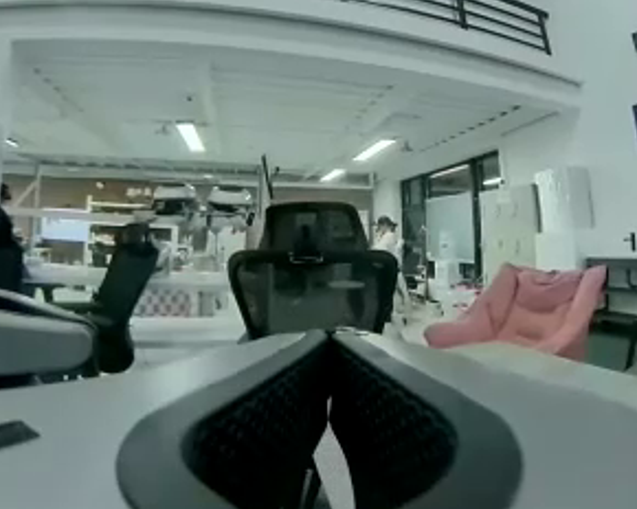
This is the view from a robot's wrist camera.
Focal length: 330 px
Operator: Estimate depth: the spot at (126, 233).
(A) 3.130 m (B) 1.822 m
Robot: (B)
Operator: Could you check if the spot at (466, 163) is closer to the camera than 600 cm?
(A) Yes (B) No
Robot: (A)
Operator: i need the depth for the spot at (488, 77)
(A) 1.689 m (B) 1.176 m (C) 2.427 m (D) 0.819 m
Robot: (C)
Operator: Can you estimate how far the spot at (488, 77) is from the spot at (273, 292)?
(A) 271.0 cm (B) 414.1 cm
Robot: (A)
